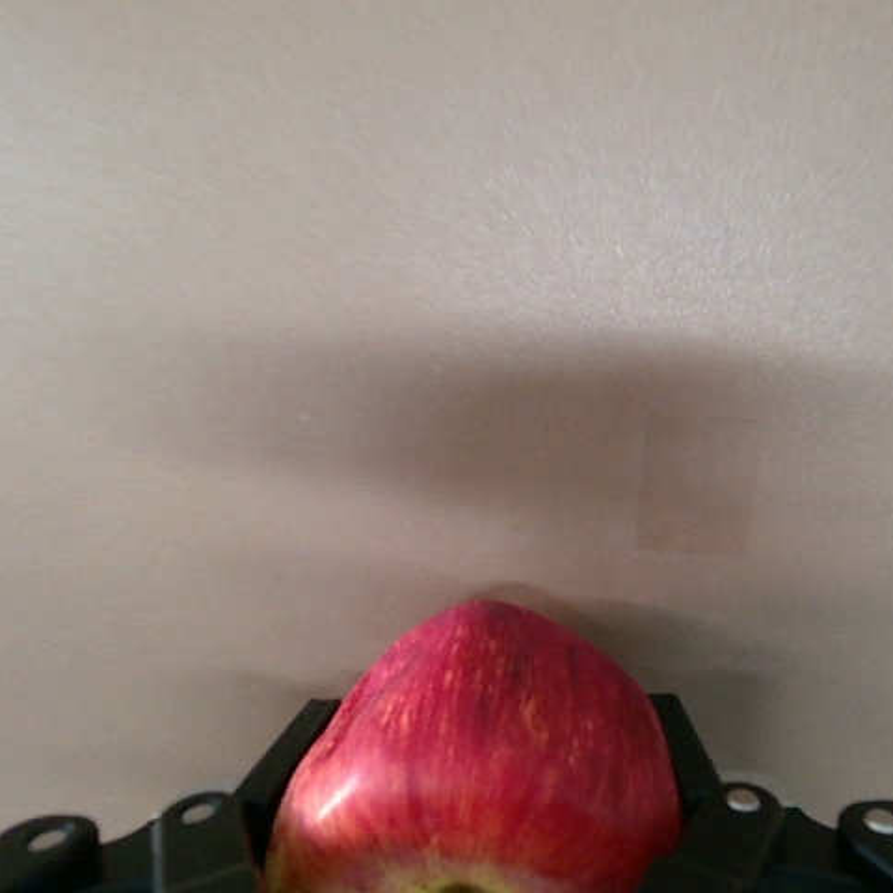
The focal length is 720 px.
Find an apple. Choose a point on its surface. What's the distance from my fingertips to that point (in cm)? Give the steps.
Where the fingertips would meet: at (494, 727), depth ~ 16.4 cm
Apple: at (493, 758), depth ~ 10.0 cm
Ahead = object depth - fingertip depth = 10.0 - 16.4 = -6.4 cm
Right of the fingertips ~ 0.4 cm
Down from the fingertips ~ -2.0 cm
Distance = sqrt(ahead**2 + right**2 + down**2) = sqrt((-6.4)**2 + 0.4**2 + (-2.0)**2) = 6.7 cm
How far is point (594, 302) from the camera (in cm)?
14.2
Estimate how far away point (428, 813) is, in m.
0.097
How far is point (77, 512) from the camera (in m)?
0.159
